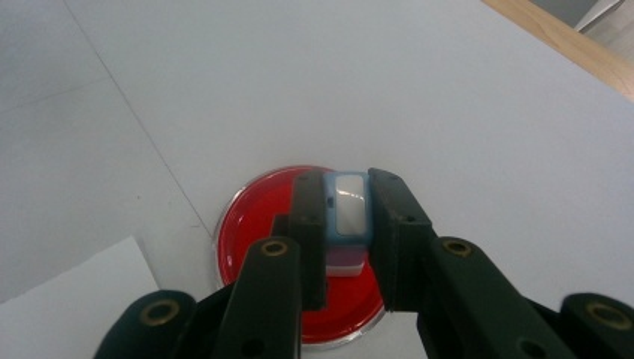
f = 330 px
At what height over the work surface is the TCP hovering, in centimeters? 4.6 cm
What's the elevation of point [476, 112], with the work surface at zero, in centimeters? 0.0 cm
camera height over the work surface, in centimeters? 14.4 cm
